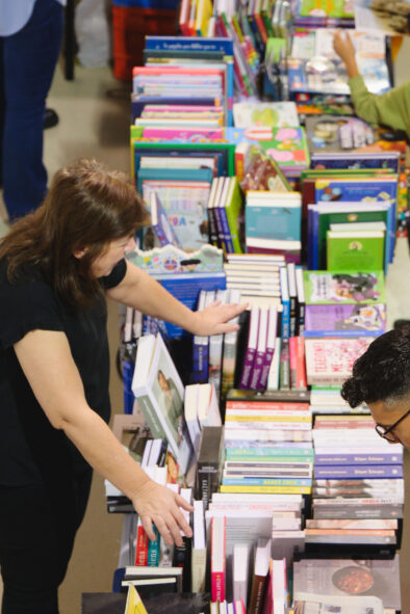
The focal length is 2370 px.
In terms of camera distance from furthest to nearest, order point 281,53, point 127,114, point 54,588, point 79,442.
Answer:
point 127,114 → point 281,53 → point 54,588 → point 79,442

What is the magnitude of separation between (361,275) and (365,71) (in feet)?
5.86

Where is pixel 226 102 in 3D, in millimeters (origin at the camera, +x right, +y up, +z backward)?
(77, 739, -8518)

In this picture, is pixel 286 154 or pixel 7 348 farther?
pixel 286 154

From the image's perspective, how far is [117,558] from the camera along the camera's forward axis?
8156 millimetres

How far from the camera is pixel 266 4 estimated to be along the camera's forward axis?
9512 millimetres

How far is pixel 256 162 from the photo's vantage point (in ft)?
26.4

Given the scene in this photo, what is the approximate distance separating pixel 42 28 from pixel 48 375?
4873mm

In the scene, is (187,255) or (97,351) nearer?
(97,351)

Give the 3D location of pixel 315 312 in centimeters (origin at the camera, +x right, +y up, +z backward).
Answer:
(35, -2, -749)

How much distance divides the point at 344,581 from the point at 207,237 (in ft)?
6.88

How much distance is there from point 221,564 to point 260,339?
1.33 m

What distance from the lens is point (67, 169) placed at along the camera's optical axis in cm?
552

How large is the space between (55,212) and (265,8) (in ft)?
14.2

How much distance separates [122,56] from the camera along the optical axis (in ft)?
41.4

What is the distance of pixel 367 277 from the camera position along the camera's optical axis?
7.82 metres

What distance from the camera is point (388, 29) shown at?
31.9ft

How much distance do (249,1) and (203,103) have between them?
1.51 m

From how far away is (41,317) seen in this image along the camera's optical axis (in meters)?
5.30

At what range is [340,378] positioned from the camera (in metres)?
6.94

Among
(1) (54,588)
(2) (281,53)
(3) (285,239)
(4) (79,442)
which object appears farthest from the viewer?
(2) (281,53)

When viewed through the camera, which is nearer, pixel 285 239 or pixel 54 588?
pixel 54 588

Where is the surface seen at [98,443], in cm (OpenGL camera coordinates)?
(-24, -31, -545)
